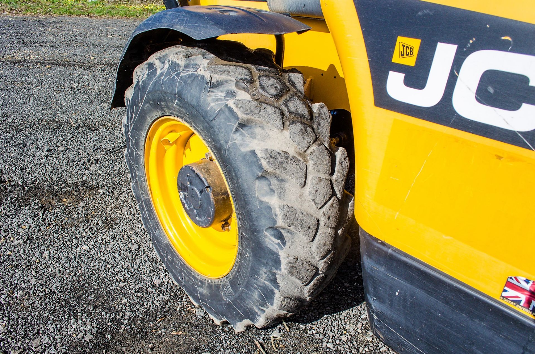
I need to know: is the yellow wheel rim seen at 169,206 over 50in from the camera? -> yes
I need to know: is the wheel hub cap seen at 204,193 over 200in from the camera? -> no
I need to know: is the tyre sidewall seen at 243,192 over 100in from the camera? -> no
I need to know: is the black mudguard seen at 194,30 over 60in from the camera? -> yes
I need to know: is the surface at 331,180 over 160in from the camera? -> no
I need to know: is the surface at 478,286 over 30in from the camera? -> yes
